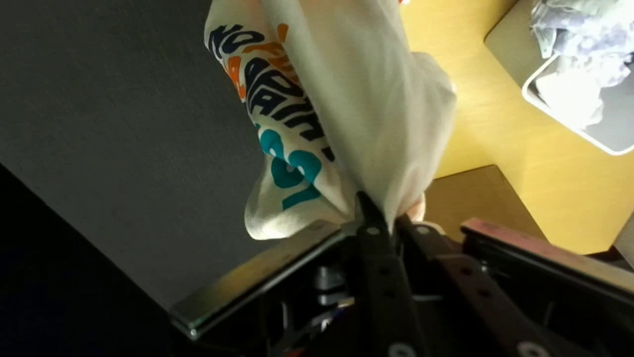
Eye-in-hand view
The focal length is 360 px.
Q: How much more depth does pixel (150,198) have than pixel (299,252)? (in cm) Write numbers in words.
A: One hundred seventy-one centimetres.
Q: How much more depth does pixel (176,136) have than pixel (455,157)? (in cm) Write numbers in words.
A: Seventy-eight centimetres.
Q: How much more depth does pixel (165,249) have than pixel (465,152)? (in cm) Write numbers in words.
A: One hundred thirty centimetres.
